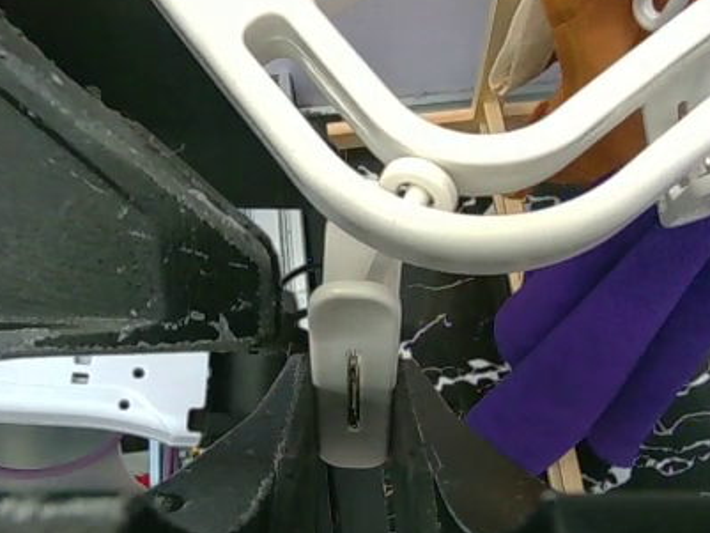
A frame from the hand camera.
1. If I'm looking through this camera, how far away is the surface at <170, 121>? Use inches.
5.7 inches
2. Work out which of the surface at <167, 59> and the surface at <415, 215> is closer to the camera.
the surface at <415, 215>
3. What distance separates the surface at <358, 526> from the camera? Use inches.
19.3 inches
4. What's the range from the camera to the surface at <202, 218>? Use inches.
2.9 inches
